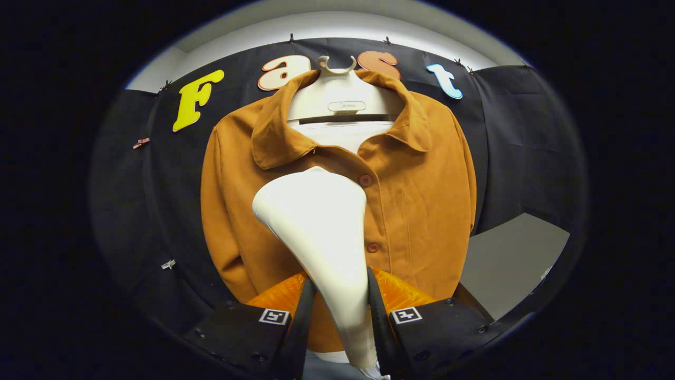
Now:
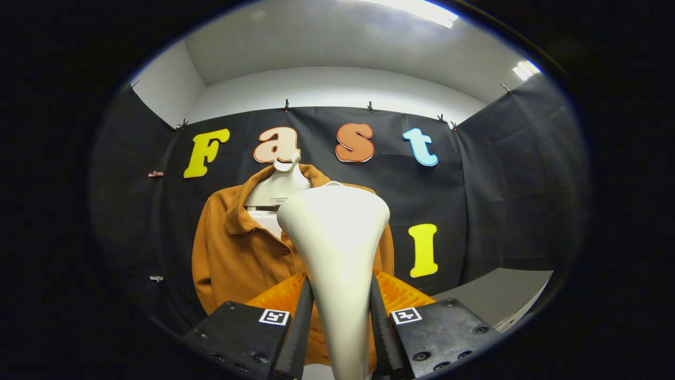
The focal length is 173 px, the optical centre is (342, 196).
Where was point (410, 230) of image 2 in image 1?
hidden
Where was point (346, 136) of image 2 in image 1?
[368, 62]
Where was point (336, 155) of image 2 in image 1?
hidden
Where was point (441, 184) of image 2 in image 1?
[465, 117]
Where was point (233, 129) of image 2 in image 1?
[227, 68]
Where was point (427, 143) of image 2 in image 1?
[450, 79]
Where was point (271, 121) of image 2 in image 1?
[274, 54]
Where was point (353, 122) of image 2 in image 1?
[373, 50]
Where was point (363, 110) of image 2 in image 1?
[381, 42]
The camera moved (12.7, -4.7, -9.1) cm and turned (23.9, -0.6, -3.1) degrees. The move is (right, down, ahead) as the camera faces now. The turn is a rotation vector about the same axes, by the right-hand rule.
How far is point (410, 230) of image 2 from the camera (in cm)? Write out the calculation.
Match in image 1: hidden, so can't triangulate
Estimated depth ≈ 78.5 cm
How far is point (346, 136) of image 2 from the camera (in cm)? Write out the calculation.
Match in image 1: (368, 62)
Lens distortion: too large to triangulate
Estimated depth ≈ 85.3 cm
